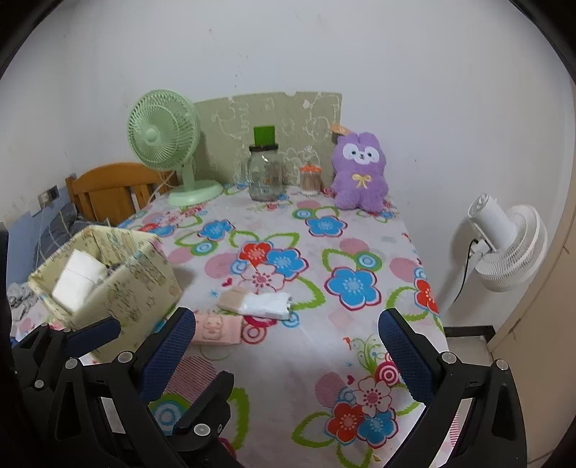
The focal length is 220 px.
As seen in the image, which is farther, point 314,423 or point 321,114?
point 321,114

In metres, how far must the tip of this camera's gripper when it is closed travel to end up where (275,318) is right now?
0.126

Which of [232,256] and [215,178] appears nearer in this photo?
[232,256]

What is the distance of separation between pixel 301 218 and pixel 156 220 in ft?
1.179

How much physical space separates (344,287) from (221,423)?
0.244 meters

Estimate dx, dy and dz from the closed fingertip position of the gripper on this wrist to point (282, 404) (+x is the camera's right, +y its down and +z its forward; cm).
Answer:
(-0.4, 10.8, 3.7)

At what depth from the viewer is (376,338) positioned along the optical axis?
8.74 inches

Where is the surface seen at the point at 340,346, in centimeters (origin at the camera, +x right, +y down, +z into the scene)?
(5.8, 10.8, 21.8)

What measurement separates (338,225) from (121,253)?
0.395 meters

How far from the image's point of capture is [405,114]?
465 mm

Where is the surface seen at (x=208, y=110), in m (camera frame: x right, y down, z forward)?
(-0.243, -0.426, 0.568)

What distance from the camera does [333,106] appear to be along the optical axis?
1.656 ft

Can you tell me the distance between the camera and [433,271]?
703 millimetres

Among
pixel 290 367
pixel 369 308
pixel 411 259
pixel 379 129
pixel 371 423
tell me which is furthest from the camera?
pixel 379 129

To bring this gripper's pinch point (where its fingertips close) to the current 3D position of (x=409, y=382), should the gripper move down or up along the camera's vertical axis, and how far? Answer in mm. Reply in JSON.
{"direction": "down", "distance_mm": 20}

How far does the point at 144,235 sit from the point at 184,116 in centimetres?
32.6

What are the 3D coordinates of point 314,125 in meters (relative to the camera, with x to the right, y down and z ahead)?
(0.078, -0.335, 0.548)

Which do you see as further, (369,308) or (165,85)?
(165,85)

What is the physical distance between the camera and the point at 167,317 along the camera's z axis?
0.249m

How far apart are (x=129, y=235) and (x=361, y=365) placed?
32.1 centimetres

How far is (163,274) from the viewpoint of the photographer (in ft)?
0.793

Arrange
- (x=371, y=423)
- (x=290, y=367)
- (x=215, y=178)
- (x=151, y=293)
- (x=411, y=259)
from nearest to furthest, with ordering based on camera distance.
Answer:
(x=371, y=423) → (x=290, y=367) → (x=151, y=293) → (x=411, y=259) → (x=215, y=178)

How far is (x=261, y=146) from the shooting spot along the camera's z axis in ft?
1.563

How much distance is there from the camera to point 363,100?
0.475 meters

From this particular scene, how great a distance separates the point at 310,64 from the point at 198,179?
524 millimetres

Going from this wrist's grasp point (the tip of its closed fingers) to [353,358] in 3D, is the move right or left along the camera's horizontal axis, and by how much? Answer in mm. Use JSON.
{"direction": "right", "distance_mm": 69}

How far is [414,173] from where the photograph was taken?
54.8 cm
